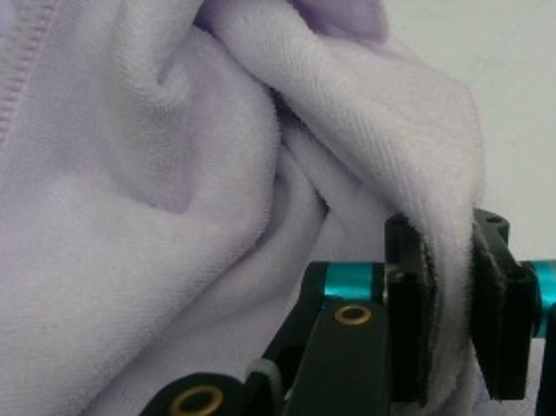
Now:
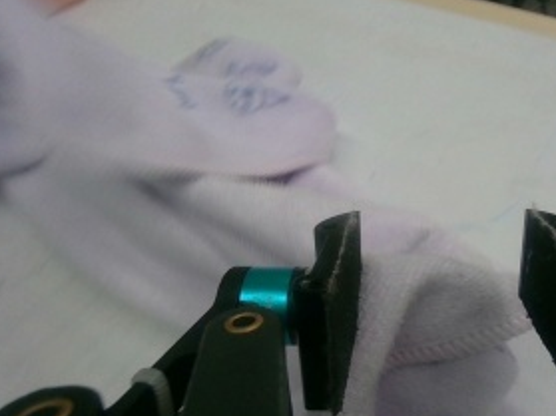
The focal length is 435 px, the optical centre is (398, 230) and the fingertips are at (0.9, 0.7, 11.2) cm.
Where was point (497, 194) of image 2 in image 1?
[458, 67]
